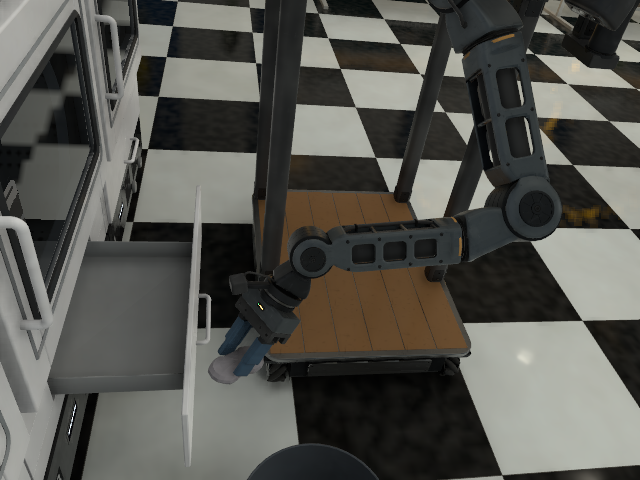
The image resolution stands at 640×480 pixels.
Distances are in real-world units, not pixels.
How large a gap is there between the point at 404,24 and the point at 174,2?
1660 mm

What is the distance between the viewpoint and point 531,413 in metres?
1.518

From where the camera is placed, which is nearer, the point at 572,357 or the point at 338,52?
the point at 572,357

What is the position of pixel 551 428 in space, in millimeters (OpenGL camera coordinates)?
(630, -513, -1488)

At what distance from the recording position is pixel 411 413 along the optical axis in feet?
4.822

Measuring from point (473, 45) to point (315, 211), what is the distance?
3.459ft

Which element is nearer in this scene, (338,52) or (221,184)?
(221,184)

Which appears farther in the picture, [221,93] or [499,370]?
[221,93]

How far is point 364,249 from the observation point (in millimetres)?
857

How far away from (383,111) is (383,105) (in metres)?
0.073

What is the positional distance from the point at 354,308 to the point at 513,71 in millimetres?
839

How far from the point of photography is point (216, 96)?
2.772m

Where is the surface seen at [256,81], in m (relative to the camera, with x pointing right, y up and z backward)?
(-0.345, 0.861, -2.970)

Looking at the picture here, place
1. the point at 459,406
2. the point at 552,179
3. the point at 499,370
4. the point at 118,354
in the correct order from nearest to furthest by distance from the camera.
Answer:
the point at 118,354
the point at 459,406
the point at 499,370
the point at 552,179

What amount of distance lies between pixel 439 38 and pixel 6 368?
1395mm

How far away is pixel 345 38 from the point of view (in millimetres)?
3667

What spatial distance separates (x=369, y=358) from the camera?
1.429m

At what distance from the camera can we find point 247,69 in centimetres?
307.7

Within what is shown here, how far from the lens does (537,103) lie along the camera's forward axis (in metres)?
3.216

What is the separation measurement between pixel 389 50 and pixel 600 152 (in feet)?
4.878

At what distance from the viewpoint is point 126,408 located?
137.8 cm

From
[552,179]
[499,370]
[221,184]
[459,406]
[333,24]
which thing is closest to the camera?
[459,406]

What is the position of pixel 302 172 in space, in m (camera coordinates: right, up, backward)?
(-0.074, 0.287, -2.324)
